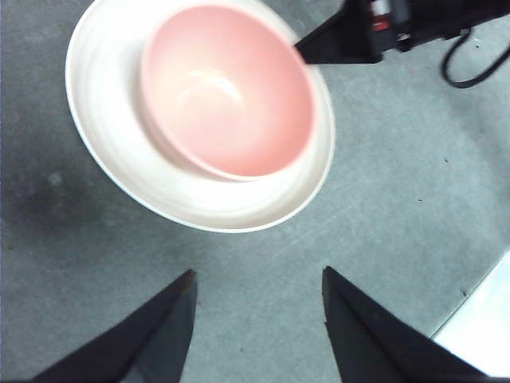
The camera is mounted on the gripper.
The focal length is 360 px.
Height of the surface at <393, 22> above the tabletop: 5 in
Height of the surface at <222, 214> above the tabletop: 1 in
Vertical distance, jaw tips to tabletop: 7 in
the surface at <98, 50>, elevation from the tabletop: 2 in
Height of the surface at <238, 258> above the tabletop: 0 in
